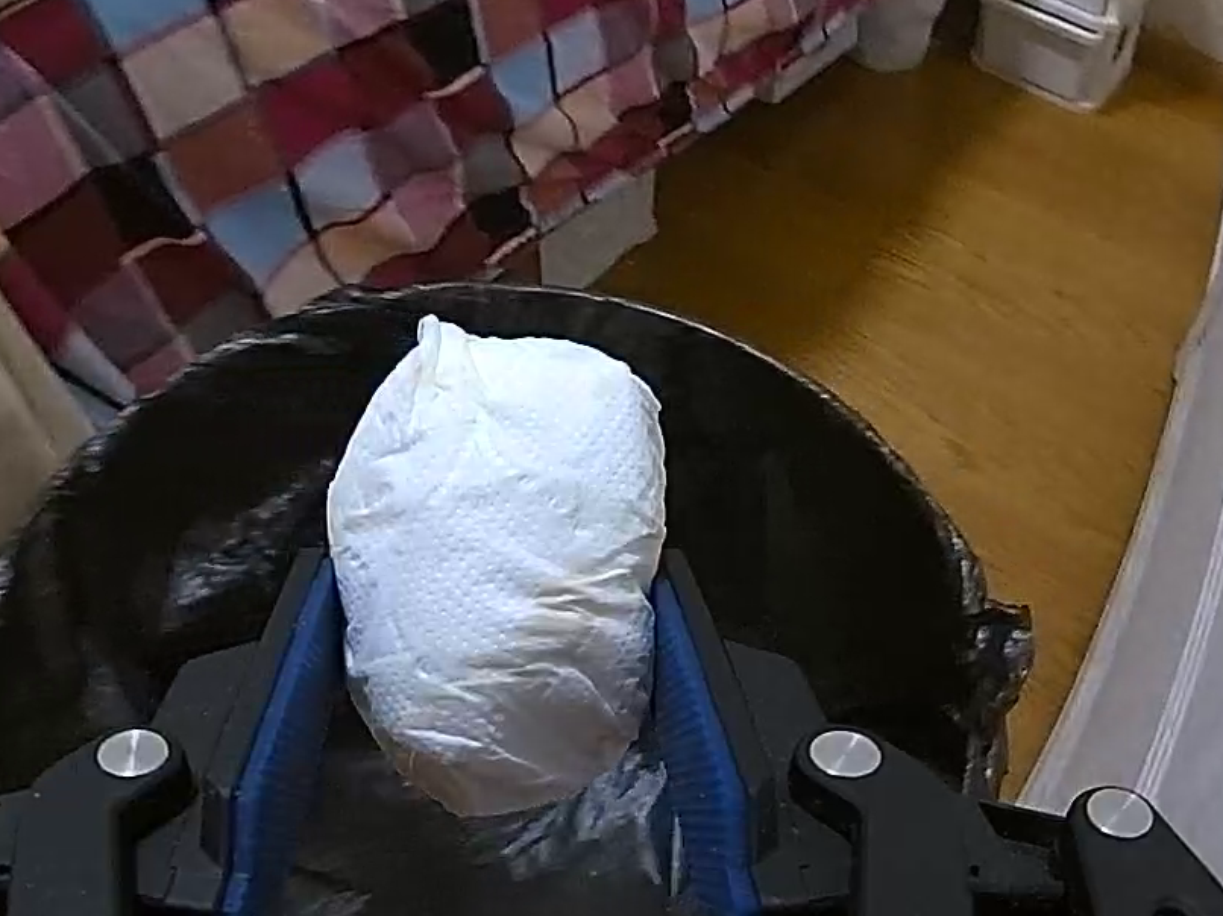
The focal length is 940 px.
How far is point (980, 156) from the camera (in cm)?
132.1
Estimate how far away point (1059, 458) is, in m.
0.90
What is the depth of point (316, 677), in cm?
9.6
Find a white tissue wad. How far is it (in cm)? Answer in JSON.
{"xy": [499, 552], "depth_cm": 10.3}
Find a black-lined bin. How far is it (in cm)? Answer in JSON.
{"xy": [795, 461], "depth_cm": 26.8}
